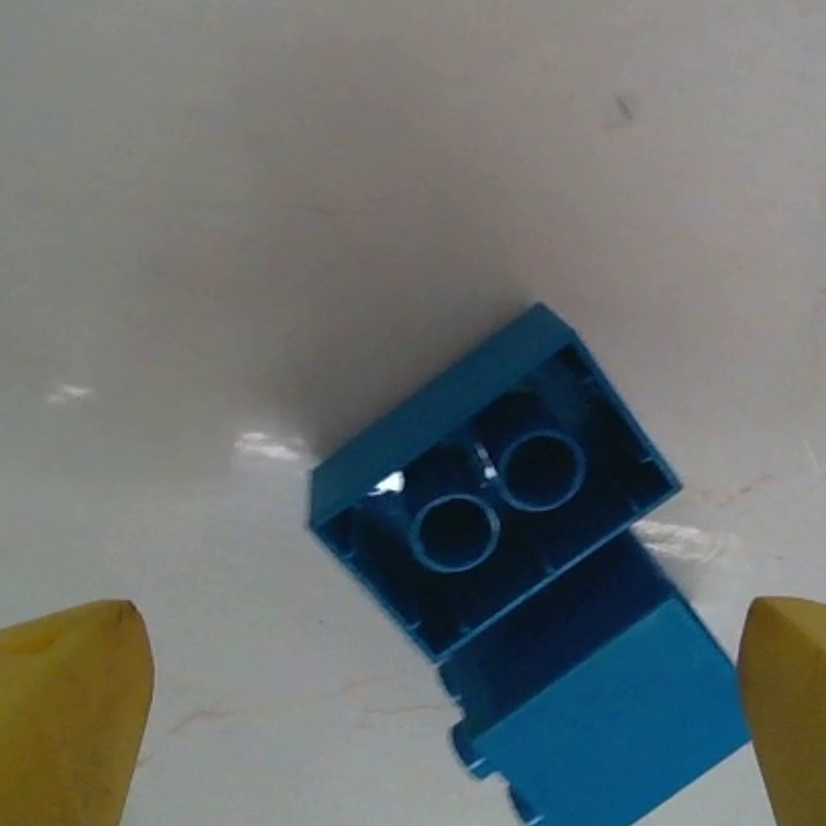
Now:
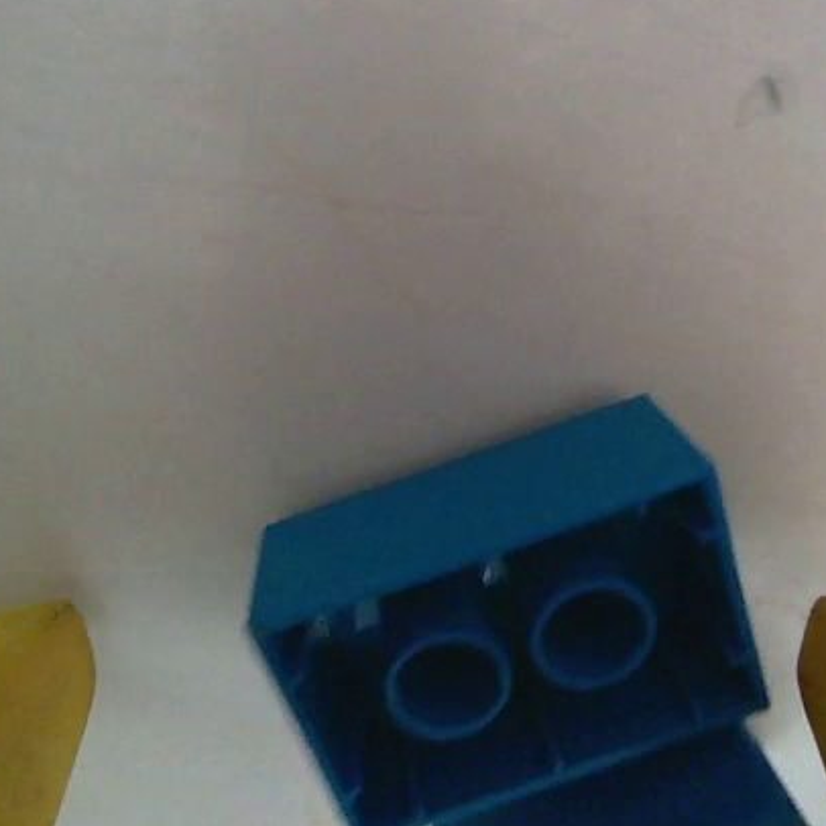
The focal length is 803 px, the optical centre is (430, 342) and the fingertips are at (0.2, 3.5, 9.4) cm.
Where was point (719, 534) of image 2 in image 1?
[598, 378]
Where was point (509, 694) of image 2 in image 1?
[499, 529]
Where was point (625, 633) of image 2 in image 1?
[565, 466]
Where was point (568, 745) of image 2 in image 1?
[553, 552]
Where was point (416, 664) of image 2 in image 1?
[428, 523]
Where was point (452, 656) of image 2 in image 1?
[452, 512]
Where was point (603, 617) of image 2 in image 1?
[545, 460]
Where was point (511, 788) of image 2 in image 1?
[521, 594]
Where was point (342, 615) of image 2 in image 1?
[368, 506]
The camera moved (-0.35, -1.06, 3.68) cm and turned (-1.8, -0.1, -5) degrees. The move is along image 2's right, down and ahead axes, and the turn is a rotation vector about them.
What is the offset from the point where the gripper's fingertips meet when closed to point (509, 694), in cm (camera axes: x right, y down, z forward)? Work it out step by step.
In image 1: (499, 529)
Lens distortion: small
With the camera's turn undone = (499, 529) rotated by (1.8, 0.1, 5) degrees = (485, 508)
Disparity in y = 508 - 694 = -186 px
Pixels from centre = 508 - 342 = 166 px
Depth = (focal length * move down - pixels from centre * move ahead) / disparity = (803 * (-1.06) - 166 * 3.68) / (-186) = (-851.18 - 610.88) / (-186) = -1462.06 / (-186) = 7.9 cm
Right of the camera = (x - centre x) * depth / focal length = (509 - 430) * 7.9 / 803 = 0.8 cm
Down from the camera = (y - centre y) * depth / focal length = (694 - 342) * 7.9 / 803 = 3.5 cm
Offset = (right, down, depth) - fingertips = (0.8, 3.5, 7.9) - (0.2, 3.5, 9.4) = (0.6, 0.0, -1.5) cm
Between the fingers? yes
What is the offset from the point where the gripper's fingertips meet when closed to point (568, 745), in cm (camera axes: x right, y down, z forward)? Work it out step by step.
In image 1: (553, 552)
Lens distortion: small
With the camera's turn undone = (553, 552) rotated by (1.8, 0.1, 5) degrees = (536, 535)
Disparity in y = 535 - 745 = -210 px
Pixels from centre = 535 - 342 = 193 px
Depth = (focal length * move down - pixels from centre * move ahead) / disparity = (803 * (-1.06) - 193 * 3.68) / (-210) = (-851.18 - 710.24) / (-210) = -1561.42 / (-210) = 7.4 cm
Right of the camera = (x - centre x) * depth / focal length = (568 - 430) * 7.4 / 803 = 1.3 cm
Down from the camera = (y - centre y) * depth / focal length = (745 - 342) * 7.4 / 803 = 3.7 cm
Offset = (right, down, depth) - fingertips = (1.3, 3.7, 7.4) - (0.2, 3.5, 9.4) = (1.1, 0.2, -2.0) cm
Between the fingers? yes
